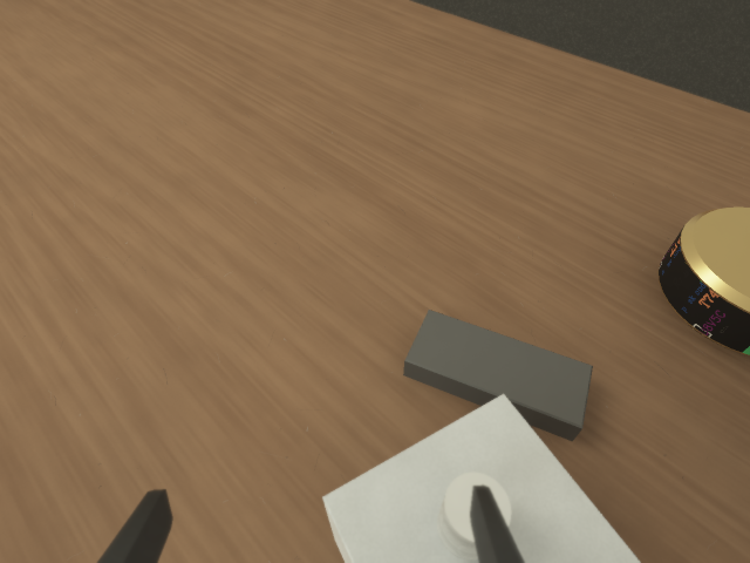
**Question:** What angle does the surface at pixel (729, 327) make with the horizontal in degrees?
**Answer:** Approx. 90 deg.

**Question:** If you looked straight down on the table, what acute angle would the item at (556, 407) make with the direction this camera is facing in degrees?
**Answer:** Approx. 65 deg.

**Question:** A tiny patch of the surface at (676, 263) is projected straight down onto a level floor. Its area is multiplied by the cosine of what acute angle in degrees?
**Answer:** Approx. 90 deg.

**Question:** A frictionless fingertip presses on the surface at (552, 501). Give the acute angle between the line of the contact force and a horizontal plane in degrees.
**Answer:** Approx. 90 deg.

